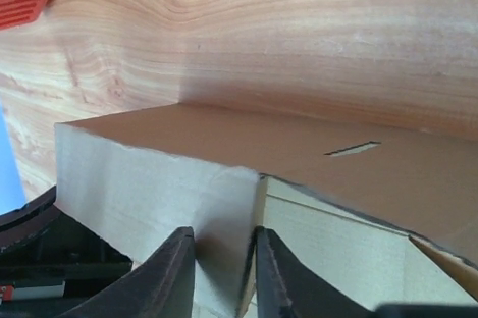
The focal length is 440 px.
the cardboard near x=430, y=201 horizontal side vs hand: right
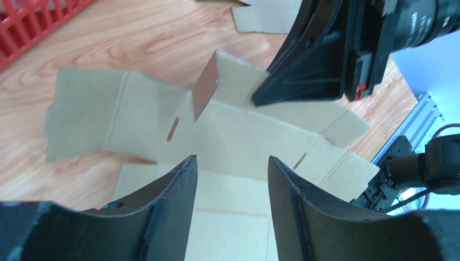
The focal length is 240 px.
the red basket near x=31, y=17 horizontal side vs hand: left
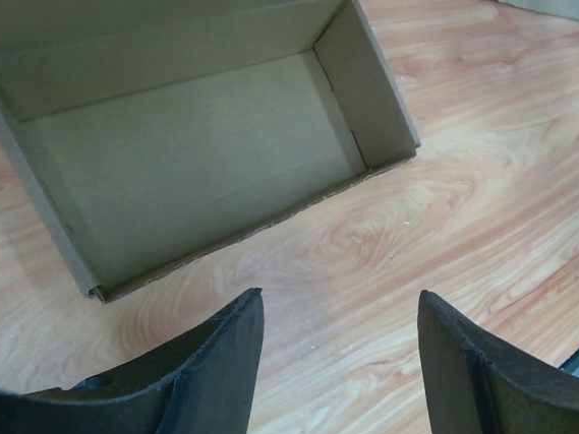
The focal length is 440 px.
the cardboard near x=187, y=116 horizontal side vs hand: left
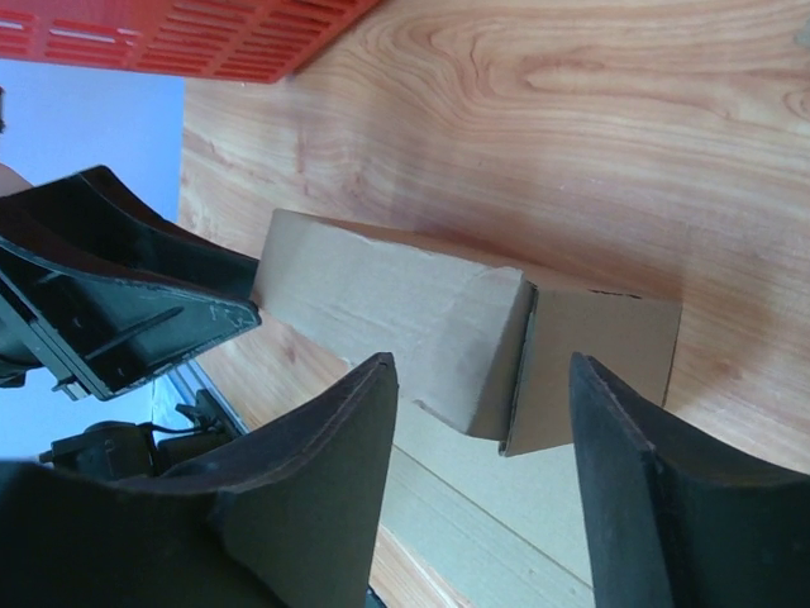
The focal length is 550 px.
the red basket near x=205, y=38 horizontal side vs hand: left
